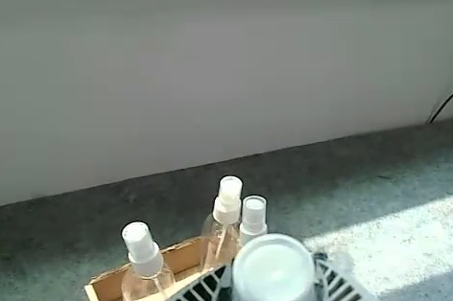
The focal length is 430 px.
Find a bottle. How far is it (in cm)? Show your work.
Pixel: (145, 281)
Edges: (125, 274), (173, 274)
Apparent span = 173 - 125 = 48 px
Actual span ≈ 3.8 cm
Depth = focal length · actual span / apparent span = 430 · 3.8 / 48 = 34.0 cm
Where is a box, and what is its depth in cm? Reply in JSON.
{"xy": [181, 257], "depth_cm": 44.2}
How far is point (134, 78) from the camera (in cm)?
44.6
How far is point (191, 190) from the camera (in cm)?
53.8
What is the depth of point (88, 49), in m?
0.406
